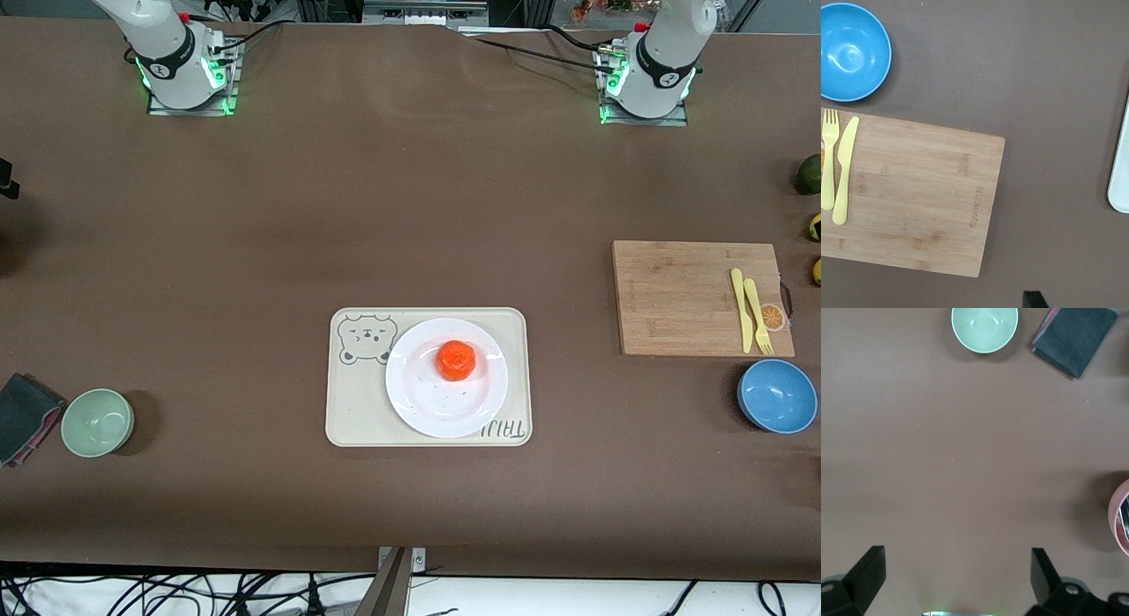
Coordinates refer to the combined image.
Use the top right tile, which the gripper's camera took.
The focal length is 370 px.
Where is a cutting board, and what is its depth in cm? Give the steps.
Pixel: (906, 198)
Endpoints: (879, 263), (902, 120)
Size in pixels = √((902 − 879)² + (263 − 120)²) = 145 px
Physical size ≈ 23.7 cm
Depth = focal length × physical size ÷ size in pixels = 370 × 23.7 ÷ 145 = 60.5 cm
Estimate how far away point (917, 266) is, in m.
0.611
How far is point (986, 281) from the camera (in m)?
0.633
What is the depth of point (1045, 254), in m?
0.630
